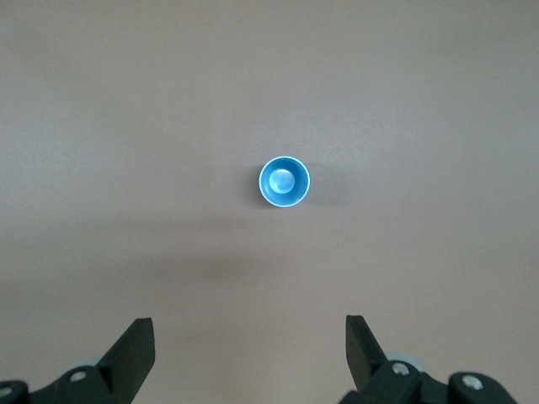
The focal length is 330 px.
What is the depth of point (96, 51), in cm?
58.7
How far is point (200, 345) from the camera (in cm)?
63.4
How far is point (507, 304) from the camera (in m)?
0.621
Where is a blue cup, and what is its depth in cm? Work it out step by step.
Pixel: (283, 180)
Edges: (284, 156), (284, 206)
Apparent size = 206 - 156 = 50 px
Real size ~ 8.8 cm
Depth = focal length * real size / apparent size = 330 * 8.8 / 50 = 58.1 cm
